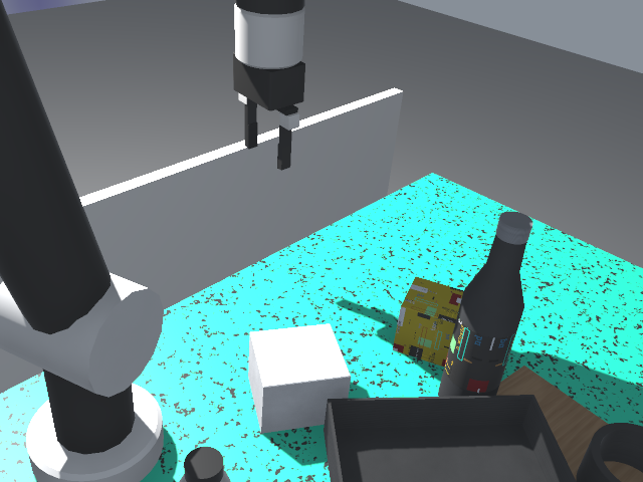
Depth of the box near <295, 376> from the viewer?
Around 25.8in.

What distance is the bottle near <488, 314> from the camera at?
Around 25.1in.

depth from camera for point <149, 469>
Around 24.5in.

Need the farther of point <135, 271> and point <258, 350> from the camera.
Point <135, 271>.

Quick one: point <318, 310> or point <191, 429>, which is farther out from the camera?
Point <318, 310>.

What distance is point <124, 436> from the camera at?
Around 24.1in.

